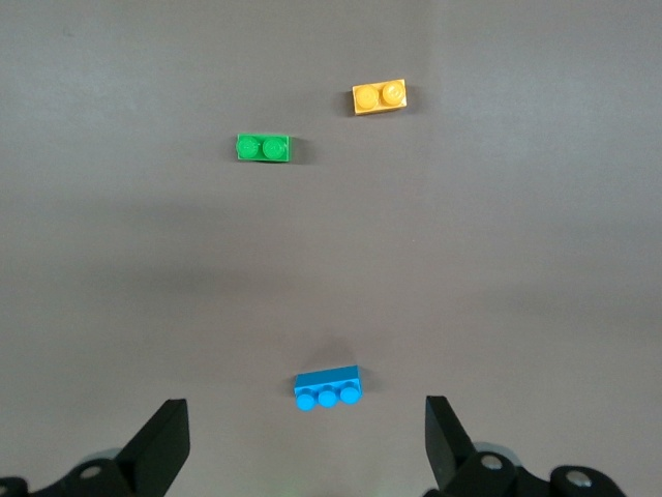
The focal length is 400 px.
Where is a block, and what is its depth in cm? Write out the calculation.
Location: (325, 387)
Opposite edges: (295, 394), (360, 383)
Size in the image = sqrt((360 - 295)^2 + (394 - 383)^2) = 66 px
Real size: about 9.7 cm
Distance = focal length * real size / size in the image = 400 * 9.7 / 66 = 58.8 cm
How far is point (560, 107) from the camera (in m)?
0.511
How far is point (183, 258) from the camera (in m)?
0.574
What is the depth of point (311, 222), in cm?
55.7
